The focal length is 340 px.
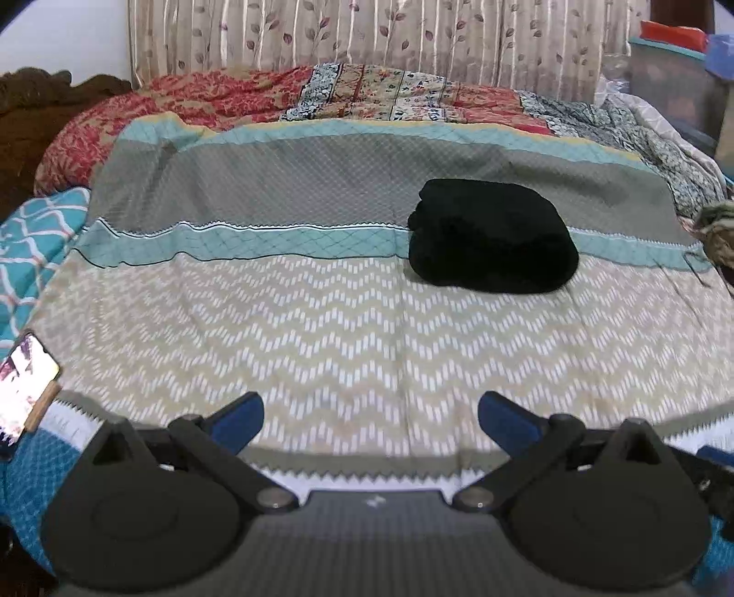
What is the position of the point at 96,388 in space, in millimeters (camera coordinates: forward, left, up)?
(273, 305, -77)

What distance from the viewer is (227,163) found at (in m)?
0.582

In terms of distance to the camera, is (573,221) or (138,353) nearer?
(138,353)

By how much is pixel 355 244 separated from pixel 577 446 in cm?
42.6

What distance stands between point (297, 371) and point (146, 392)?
0.159m

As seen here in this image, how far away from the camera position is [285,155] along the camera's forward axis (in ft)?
1.948

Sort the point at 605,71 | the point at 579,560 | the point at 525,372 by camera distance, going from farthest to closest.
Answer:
the point at 605,71 > the point at 525,372 > the point at 579,560

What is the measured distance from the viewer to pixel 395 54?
0.998 meters

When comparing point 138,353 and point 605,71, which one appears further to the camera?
point 605,71

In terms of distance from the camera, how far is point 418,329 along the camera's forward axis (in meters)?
0.352

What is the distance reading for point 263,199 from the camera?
0.551m

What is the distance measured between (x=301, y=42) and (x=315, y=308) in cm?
114.4

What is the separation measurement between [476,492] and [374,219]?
498mm

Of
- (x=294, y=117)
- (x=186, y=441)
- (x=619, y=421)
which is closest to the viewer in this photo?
(x=186, y=441)

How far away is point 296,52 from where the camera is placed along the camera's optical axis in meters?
0.950

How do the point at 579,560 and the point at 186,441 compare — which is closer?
the point at 579,560

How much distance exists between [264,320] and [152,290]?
0.672ft

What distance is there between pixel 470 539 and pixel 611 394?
0.985 feet

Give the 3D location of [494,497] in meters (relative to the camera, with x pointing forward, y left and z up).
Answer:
(0.060, -0.024, -0.037)

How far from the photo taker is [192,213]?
0.531 m

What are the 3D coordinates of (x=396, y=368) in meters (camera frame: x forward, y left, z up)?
(0.313, -0.017, -0.047)

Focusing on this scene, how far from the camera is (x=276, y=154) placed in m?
0.595

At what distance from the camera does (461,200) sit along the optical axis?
39.2cm
